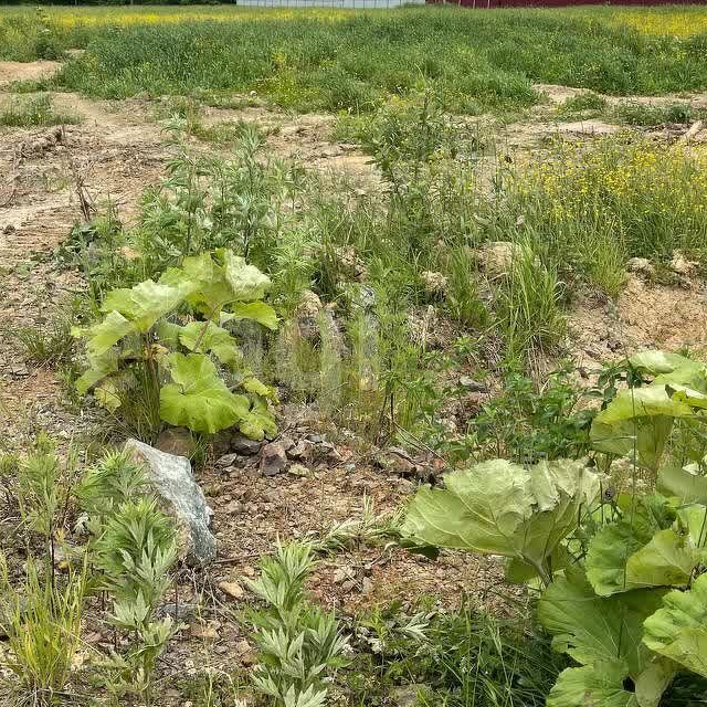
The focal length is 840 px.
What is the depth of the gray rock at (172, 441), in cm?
328.5
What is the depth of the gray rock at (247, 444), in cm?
331.4
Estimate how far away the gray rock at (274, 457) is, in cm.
319.7
